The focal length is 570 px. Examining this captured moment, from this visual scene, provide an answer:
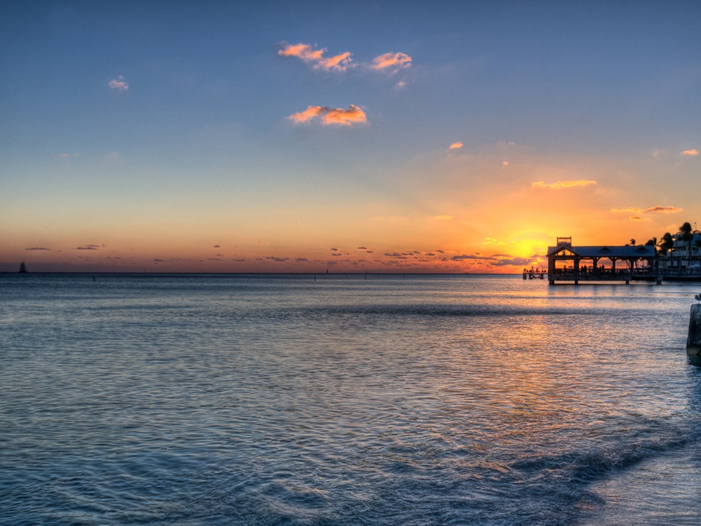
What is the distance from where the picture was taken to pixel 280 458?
8475 millimetres

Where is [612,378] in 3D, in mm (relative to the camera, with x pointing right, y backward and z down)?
(7075, -15154, 3126)

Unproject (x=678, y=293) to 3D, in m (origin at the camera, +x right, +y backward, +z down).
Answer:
(43.60, -74.48, 4.15)

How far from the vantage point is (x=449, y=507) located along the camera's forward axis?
6.52 metres

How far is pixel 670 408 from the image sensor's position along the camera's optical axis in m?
11.6

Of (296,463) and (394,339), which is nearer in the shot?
(296,463)

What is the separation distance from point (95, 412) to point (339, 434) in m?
5.50

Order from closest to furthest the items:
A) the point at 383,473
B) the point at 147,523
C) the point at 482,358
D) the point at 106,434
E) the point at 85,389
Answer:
the point at 147,523 → the point at 383,473 → the point at 106,434 → the point at 85,389 → the point at 482,358

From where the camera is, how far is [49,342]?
25.2 meters

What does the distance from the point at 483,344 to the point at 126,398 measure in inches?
601

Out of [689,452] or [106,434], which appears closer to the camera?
[689,452]

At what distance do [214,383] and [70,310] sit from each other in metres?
40.1

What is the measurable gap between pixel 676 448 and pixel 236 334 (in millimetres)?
22902

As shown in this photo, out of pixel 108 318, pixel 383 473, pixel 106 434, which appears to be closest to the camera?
pixel 383 473

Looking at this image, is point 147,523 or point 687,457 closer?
point 147,523

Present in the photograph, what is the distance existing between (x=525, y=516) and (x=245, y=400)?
26.0 ft

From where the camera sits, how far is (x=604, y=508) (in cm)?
635

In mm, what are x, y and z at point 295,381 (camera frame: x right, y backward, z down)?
(-1461, -15184, 3175)

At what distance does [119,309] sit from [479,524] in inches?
1953

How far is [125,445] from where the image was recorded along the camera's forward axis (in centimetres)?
935

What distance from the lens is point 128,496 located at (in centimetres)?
705

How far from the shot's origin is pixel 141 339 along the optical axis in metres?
26.6

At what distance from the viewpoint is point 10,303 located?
59.1m
